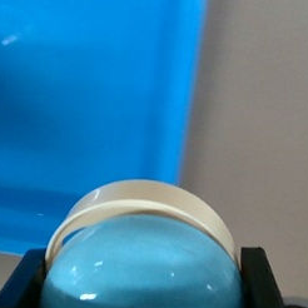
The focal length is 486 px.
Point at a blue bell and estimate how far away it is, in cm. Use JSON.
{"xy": [139, 297], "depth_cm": 11.8}
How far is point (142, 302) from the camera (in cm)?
11.7
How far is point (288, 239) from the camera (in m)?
0.424
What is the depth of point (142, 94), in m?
0.393
